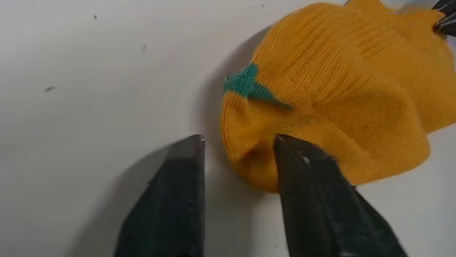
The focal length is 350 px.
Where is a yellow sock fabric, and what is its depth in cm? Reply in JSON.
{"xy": [356, 80], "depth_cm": 11.7}
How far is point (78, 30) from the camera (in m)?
0.105
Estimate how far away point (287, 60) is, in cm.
11.3
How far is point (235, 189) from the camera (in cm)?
11.1
